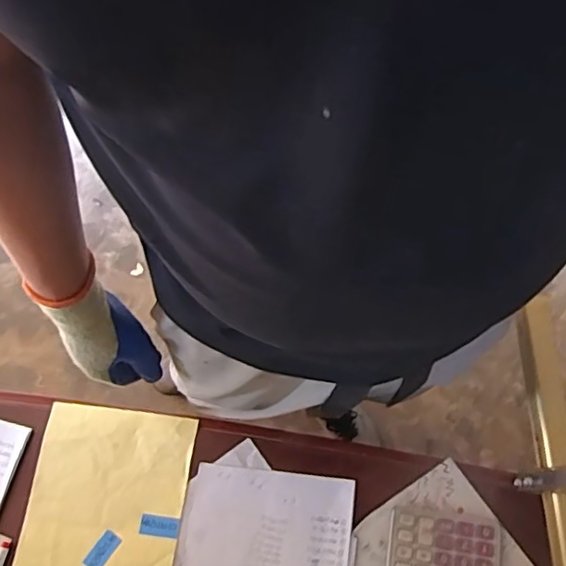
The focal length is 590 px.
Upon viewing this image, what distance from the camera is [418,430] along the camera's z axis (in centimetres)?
130.0

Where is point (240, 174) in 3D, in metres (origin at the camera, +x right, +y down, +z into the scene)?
(-0.017, -0.043, 0.244)

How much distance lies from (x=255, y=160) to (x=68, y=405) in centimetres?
67.9

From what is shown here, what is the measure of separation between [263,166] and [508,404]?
4.116 feet

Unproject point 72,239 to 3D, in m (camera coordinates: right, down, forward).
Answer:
(-0.178, -0.034, 0.503)

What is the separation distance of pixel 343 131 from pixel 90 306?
16.13 inches

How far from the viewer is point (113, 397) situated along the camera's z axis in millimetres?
1406

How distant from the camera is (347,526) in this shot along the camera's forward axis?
2.344 feet

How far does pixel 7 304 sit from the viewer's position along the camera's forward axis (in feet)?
4.885

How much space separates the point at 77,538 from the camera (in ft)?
2.381

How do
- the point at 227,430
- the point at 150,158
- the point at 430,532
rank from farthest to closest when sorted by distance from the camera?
the point at 227,430 > the point at 430,532 > the point at 150,158

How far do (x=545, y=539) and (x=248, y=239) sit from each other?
0.644 meters

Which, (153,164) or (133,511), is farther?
(133,511)

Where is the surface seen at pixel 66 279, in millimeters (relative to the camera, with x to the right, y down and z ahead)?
(-187, -1, 509)

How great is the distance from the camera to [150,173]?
277 mm

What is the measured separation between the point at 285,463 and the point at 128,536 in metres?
0.226

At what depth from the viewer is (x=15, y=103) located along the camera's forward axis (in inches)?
15.99

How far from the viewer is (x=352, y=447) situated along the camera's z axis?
0.765 metres

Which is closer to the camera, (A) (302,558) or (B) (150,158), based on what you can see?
(B) (150,158)

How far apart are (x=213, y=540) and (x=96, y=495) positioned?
169mm

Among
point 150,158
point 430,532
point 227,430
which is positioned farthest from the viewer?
point 227,430

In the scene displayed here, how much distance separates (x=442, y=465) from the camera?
0.744 meters

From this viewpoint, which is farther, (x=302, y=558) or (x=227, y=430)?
(x=227, y=430)
